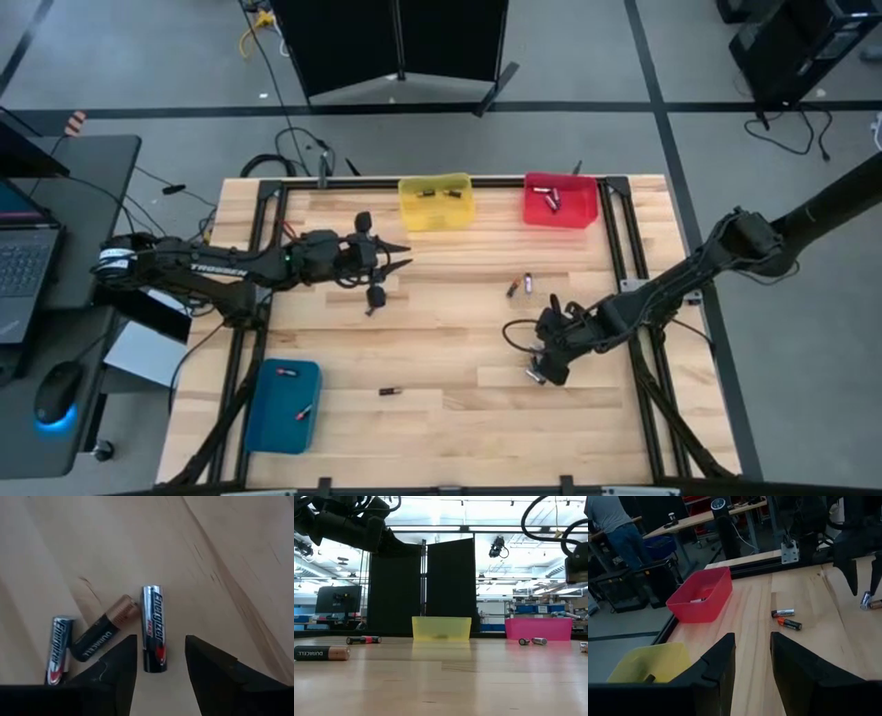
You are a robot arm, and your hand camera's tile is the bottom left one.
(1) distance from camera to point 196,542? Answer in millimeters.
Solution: It's 119 mm away.
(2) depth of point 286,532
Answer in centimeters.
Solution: 11.1 cm or so.
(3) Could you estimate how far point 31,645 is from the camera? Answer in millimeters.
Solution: 138 mm.
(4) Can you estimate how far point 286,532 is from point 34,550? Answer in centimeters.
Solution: Approximately 15.8 cm.
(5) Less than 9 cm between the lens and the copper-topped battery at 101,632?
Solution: nope
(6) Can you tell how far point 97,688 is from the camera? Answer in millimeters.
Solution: I'd estimate 39 mm.
